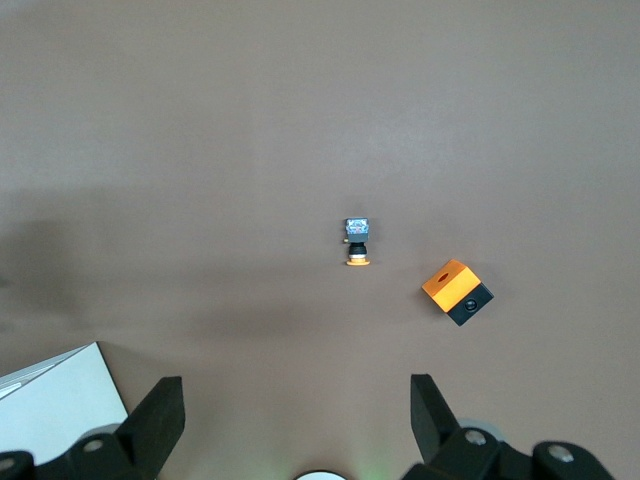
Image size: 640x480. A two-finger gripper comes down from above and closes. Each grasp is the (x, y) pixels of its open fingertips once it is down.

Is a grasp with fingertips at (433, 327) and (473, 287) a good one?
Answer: No

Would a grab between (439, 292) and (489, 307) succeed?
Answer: No

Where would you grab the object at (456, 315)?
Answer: [[436, 311], [478, 273]]

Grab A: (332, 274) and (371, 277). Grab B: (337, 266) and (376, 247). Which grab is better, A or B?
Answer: B

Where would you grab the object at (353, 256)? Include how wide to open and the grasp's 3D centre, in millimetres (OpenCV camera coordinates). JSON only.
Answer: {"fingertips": [[341, 241], [371, 239]], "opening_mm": 51, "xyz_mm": [57, -2, 645]}

